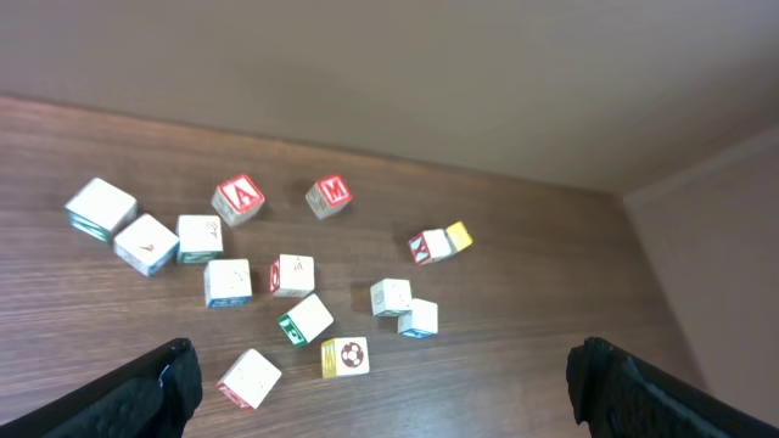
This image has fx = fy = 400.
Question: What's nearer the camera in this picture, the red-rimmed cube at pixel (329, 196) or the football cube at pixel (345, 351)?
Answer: football cube

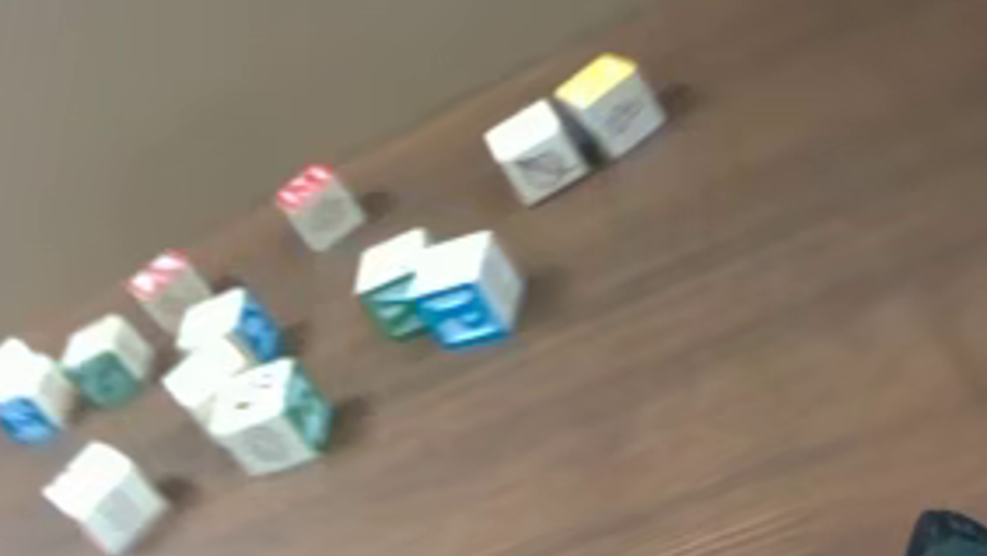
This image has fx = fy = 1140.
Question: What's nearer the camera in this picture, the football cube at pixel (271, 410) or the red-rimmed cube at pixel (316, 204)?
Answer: football cube

